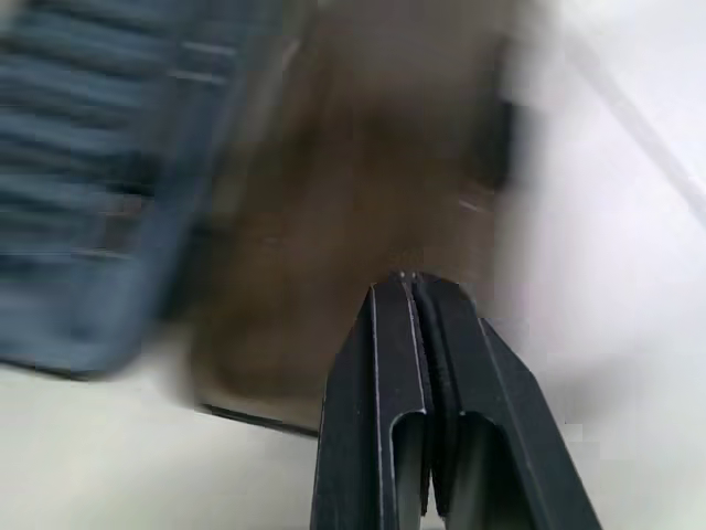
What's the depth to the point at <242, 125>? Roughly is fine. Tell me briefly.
Roughly 14 cm from the viewpoint.
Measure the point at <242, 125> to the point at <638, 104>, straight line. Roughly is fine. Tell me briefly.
It comes to 16 cm.
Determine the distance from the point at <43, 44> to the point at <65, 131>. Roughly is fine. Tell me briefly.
roughly 4 cm
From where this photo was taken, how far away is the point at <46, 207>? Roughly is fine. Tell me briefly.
About 12 cm from the camera.
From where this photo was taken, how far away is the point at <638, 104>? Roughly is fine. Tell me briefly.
It's about 18 cm away.
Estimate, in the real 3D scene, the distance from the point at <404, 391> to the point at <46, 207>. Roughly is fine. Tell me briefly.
roughly 12 cm
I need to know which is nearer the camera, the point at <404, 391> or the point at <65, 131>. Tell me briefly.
the point at <404, 391>
